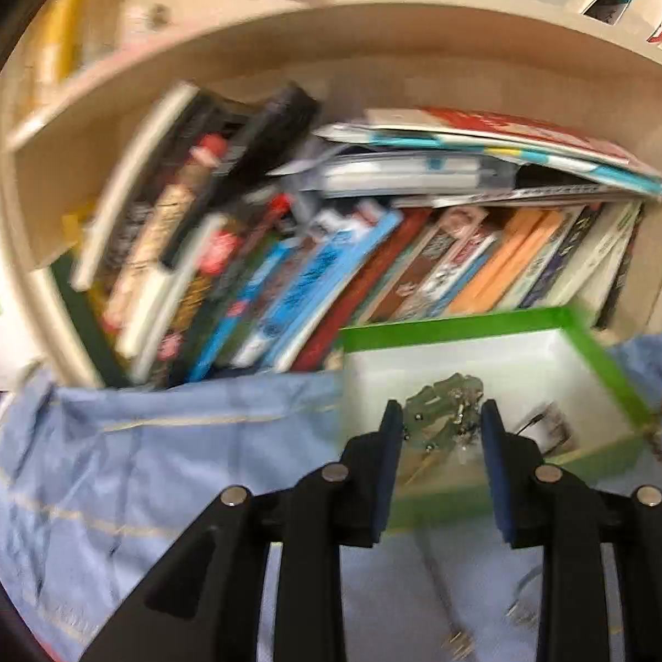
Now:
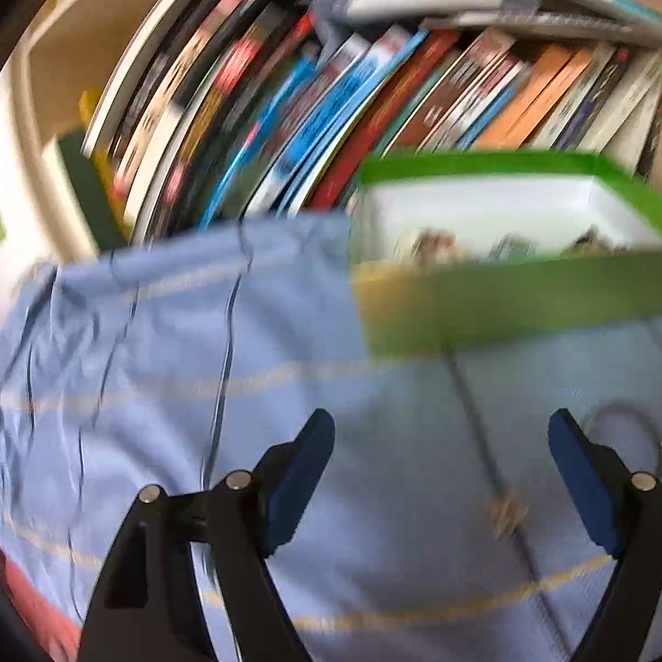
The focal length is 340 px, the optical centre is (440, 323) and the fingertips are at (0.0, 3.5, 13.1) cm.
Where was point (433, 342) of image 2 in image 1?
[405, 520]
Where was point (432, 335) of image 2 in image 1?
[406, 518]
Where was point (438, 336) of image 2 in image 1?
[411, 515]
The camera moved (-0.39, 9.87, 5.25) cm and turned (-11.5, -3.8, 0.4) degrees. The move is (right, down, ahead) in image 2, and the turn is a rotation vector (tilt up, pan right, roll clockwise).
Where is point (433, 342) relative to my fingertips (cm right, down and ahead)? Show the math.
In image 1: (405, 520)
Lens distortion: too large to triangulate
Depth by eye ≈ 21.8 cm
Right of the camera = (x - centre x) * depth / focal length = (433 - 440) * 21.8 / 340 = -0.4 cm
Down from the camera = (y - centre y) * depth / focal length = (342 - 323) * 21.8 / 340 = 1.2 cm
Offset = (right, down, depth) - fingertips = (-0.4, 1.2, 21.8) - (0.0, 3.5, 13.1) = (-0.4, -2.3, 8.7) cm
Would the fingertips close on that exact spot? no
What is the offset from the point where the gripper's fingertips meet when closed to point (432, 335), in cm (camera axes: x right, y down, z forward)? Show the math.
In image 1: (406, 518)
Lens distortion: too large to triangulate
Depth by eye ≈ 21.2 cm
Right of the camera = (x - centre x) * depth / focal length = (432 - 440) * 21.2 / 340 = -0.5 cm
Down from the camera = (y - centre y) * depth / focal length = (335 - 323) * 21.2 / 340 = 0.7 cm
Offset = (right, down, depth) - fingertips = (-0.5, 0.7, 21.2) - (0.0, 3.5, 13.1) = (-0.5, -2.8, 8.1) cm
Would the fingertips close on that exact spot? no
